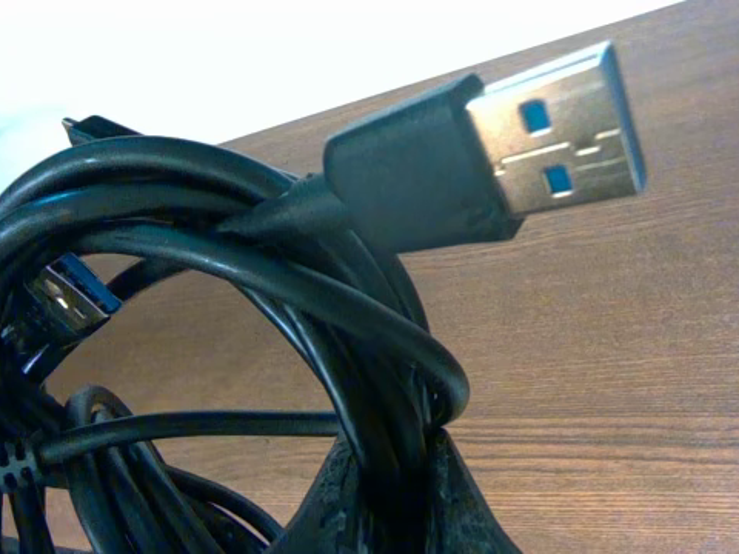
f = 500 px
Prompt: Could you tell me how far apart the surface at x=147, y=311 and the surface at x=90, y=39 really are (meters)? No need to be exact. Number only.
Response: 0.30

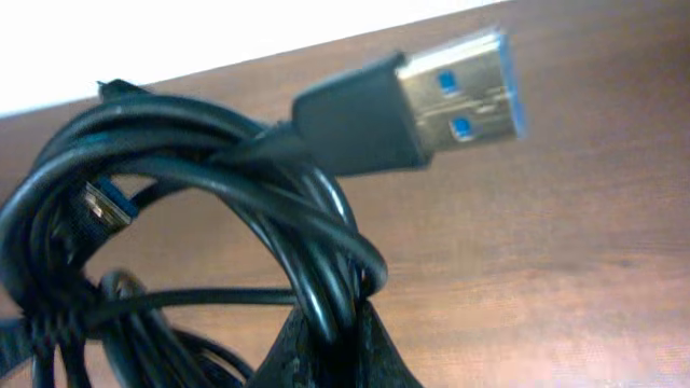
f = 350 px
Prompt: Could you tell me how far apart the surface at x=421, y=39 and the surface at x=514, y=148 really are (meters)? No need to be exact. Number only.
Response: 0.23

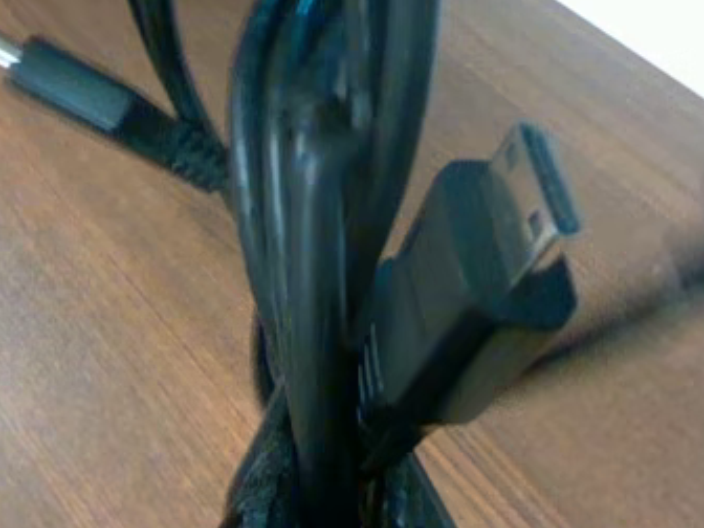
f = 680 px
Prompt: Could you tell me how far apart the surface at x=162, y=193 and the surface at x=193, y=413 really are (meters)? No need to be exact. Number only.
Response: 0.17

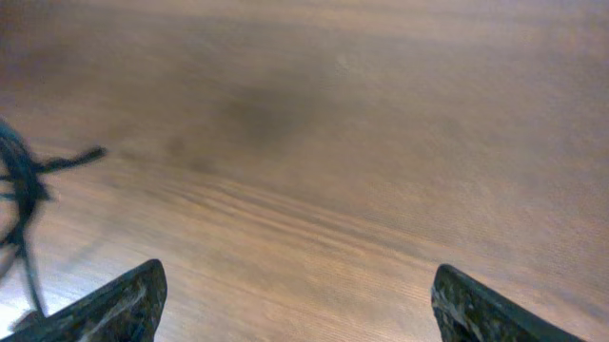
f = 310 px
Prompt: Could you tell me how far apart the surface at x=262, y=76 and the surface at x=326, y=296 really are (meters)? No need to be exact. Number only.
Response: 0.28

